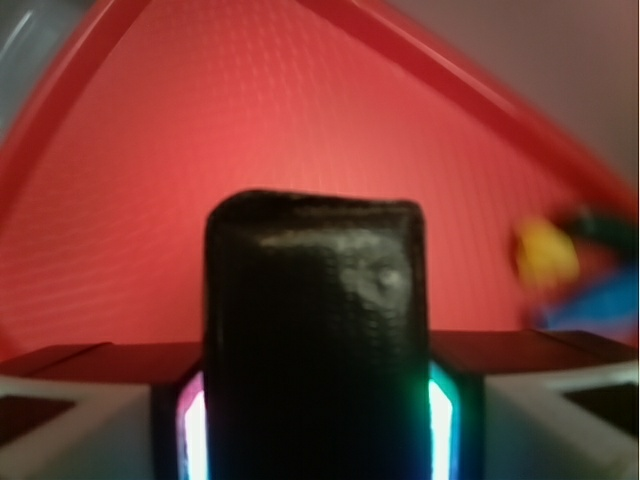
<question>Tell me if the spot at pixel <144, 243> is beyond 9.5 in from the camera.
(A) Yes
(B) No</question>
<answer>(B)</answer>
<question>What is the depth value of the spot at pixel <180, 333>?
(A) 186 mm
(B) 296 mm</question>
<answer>(A)</answer>
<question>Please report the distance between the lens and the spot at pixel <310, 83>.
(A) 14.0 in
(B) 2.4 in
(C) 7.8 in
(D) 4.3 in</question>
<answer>(C)</answer>
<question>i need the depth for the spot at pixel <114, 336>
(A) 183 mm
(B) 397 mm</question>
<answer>(A)</answer>
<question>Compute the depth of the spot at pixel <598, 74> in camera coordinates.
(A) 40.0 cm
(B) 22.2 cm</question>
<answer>(B)</answer>
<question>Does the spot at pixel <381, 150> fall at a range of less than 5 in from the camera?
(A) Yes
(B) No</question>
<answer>(B)</answer>
